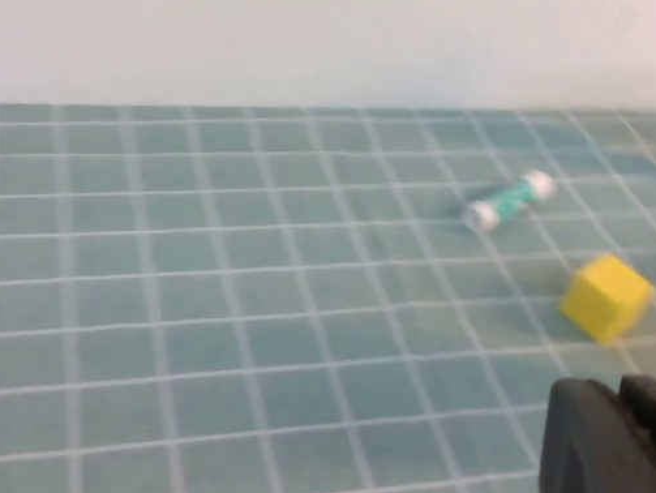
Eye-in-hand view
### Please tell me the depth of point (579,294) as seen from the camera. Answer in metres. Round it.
~0.51 m

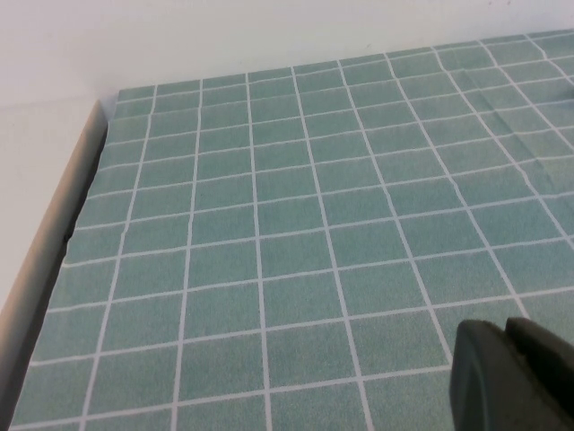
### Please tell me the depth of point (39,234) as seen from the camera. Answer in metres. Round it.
~0.41 m

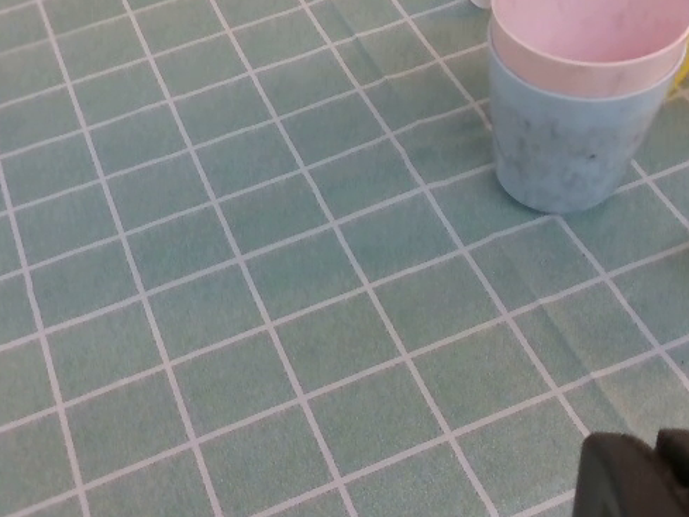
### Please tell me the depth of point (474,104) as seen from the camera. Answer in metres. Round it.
~0.45 m

